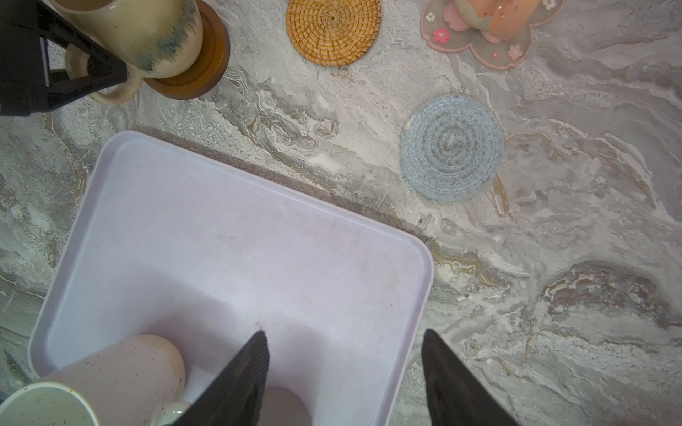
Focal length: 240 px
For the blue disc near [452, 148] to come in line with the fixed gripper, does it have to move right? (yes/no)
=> No
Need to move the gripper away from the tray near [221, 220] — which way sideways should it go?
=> Right
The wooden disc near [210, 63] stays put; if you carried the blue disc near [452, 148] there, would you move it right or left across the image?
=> Left
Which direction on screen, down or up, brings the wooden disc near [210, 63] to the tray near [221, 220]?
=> Down
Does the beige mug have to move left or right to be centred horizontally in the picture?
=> Right
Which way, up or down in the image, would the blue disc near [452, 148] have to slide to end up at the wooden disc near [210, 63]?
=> Up
